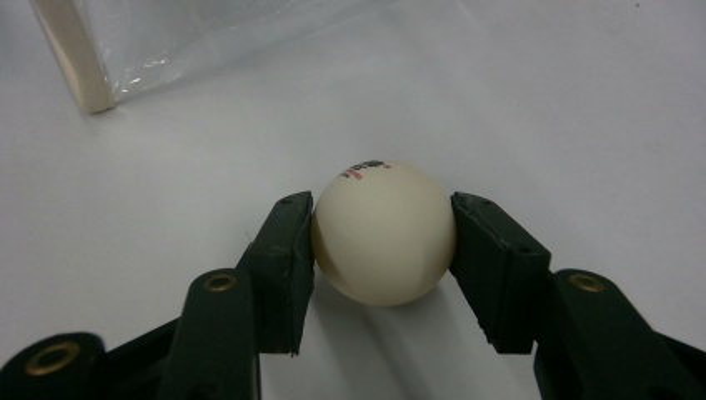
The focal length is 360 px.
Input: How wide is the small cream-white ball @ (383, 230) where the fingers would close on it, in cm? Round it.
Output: 3 centimeters.
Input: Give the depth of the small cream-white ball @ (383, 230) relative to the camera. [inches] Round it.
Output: 3 inches.
